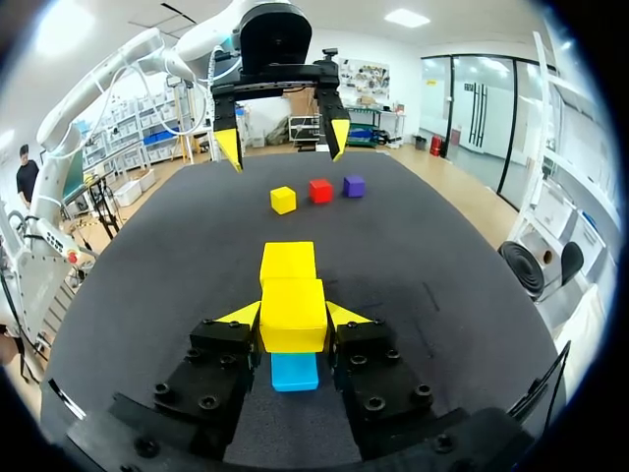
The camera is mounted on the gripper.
The blue cube at column 296, row 371 lies at roughly 11.2 centimeters from the camera.
The segment joining the held yellow cube at column 292, row 314 and the placed yellow cube at column 288, row 263 has a length of 3.4 centimeters.
The placed yellow cube at column 288, row 263 lies at roughly 11.3 centimeters from the camera.
The estimated depth of the held yellow cube at column 292, row 314 from the camera is 8.4 centimeters.
Going straight from the blue cube at column 296, row 371 to the spot at pixel column 199, row 138 covers 416.5 centimeters.
The depth of the spot at pixel column 278, row 348 is 9.0 centimeters.
The spot at pixel column 199, row 138 lies at roughly 332.6 centimeters from the camera.
